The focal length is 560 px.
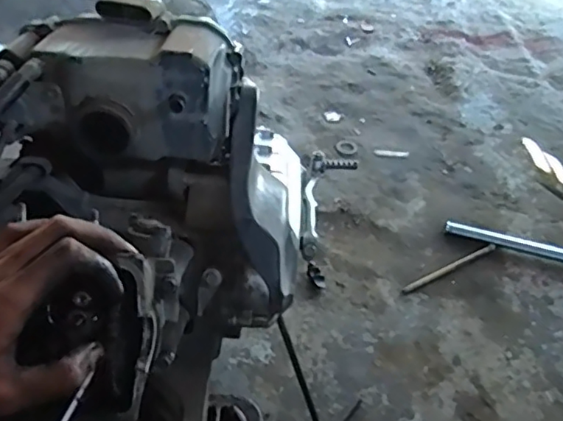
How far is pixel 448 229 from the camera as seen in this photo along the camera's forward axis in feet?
3.94

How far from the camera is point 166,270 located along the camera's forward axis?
447 mm

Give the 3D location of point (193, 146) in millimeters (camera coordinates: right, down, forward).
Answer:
(-82, -60, 527)

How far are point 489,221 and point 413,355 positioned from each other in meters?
0.43

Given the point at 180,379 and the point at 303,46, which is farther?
the point at 303,46

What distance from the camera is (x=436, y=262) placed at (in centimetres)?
115.0

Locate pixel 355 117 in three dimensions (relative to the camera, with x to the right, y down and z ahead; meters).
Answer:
(0.203, -0.256, 1.547)

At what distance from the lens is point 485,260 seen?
3.802ft

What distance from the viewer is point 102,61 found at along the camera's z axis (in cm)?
49.5

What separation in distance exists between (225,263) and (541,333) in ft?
2.50

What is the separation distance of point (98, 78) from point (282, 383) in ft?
1.98

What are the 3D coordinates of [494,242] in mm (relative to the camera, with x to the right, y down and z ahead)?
(448, 67, 1186)

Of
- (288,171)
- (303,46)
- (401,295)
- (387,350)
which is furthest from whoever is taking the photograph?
(303,46)

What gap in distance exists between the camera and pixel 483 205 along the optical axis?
130.0 cm

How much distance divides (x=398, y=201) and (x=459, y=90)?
572 millimetres

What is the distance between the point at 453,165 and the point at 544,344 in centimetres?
52.1

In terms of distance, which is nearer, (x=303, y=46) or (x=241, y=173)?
(x=241, y=173)

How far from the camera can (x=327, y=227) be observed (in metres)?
1.21

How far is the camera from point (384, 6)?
211.4 centimetres

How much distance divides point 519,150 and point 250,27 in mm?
947

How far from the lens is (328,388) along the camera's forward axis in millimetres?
913

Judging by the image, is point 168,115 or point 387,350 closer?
point 168,115

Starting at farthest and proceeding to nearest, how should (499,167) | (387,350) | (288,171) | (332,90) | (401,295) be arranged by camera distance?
(332,90) → (499,167) → (401,295) → (387,350) → (288,171)
